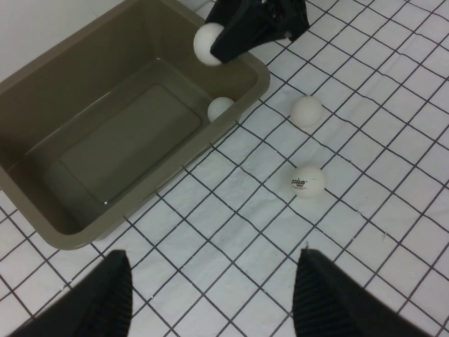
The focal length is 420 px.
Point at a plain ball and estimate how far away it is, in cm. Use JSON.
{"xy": [306, 111], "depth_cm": 54.3}
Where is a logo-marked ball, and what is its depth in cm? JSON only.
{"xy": [307, 179], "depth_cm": 47.4}
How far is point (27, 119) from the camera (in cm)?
53.3
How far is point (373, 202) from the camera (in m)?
0.50
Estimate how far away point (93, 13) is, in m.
0.54
